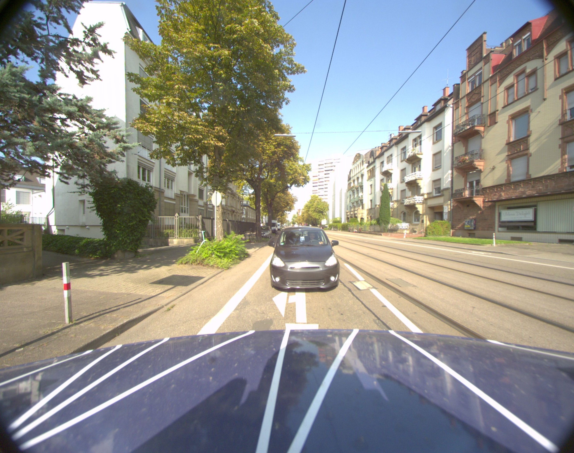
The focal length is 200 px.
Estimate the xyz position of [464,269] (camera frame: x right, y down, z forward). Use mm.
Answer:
(6281, 1461, 7192)

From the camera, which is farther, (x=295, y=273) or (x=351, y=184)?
(x=351, y=184)

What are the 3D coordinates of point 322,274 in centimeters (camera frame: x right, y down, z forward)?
(73, 98, 431)

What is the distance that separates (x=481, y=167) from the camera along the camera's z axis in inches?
780

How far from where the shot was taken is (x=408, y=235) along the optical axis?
27312mm

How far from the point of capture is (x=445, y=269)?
7307 millimetres

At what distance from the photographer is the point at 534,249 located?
41.6 ft

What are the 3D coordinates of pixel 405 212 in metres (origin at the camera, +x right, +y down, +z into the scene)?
(19.93, -2.71, 34.20)

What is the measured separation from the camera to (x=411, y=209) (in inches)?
1203

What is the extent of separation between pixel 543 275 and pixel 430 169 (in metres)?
25.0

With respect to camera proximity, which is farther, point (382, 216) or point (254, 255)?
point (382, 216)

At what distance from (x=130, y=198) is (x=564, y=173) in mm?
26223

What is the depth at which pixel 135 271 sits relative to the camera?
689 centimetres

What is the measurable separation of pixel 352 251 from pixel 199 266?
8.48 meters

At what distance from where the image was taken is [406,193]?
1280 inches

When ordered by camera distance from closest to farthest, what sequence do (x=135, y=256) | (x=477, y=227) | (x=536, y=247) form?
(x=135, y=256) < (x=536, y=247) < (x=477, y=227)

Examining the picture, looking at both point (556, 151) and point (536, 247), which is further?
point (556, 151)

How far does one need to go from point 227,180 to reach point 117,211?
4505 mm

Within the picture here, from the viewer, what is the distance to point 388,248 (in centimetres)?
1345

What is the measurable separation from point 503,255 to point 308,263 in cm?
1390

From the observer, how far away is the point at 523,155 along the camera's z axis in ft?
54.2

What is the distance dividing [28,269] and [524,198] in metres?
27.3

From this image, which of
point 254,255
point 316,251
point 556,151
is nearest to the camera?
point 316,251
